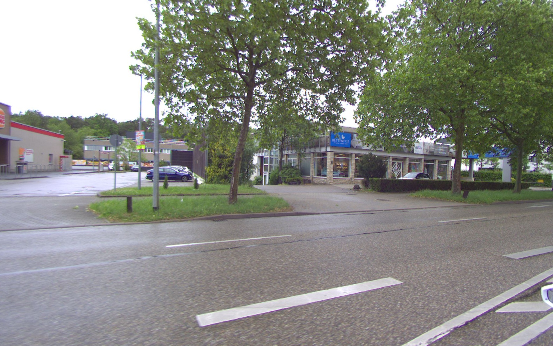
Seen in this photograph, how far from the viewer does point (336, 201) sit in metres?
14.6

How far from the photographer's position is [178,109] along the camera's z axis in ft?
48.3

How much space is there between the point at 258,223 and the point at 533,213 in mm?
12077

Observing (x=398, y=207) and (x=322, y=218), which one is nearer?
(x=322, y=218)

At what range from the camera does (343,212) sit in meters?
11.3

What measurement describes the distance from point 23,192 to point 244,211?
35.9 ft

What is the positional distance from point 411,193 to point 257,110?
38.6 ft

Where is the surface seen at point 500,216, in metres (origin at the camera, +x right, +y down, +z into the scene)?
(8.50, 1.58, 10.79)

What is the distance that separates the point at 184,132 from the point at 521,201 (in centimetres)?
2083

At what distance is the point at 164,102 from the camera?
14708 millimetres

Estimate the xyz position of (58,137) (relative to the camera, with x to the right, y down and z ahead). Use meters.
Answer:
(-31.27, -4.93, 41.20)

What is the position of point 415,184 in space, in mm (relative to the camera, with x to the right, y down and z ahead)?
(11639, 955, 23840)

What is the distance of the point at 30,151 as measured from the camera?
33.9 metres

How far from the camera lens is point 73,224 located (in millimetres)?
7995

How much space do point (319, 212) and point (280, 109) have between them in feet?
15.4

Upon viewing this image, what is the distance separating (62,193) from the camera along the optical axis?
1372cm

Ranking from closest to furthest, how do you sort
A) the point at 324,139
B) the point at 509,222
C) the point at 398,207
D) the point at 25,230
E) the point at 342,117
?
the point at 25,230, the point at 509,222, the point at 342,117, the point at 398,207, the point at 324,139

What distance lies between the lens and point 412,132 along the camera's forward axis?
17.1 metres

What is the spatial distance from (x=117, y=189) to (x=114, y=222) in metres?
6.61

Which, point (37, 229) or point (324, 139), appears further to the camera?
point (324, 139)

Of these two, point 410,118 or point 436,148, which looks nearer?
point 410,118

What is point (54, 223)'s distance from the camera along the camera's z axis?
26.2 ft

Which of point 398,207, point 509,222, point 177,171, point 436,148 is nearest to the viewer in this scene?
point 509,222
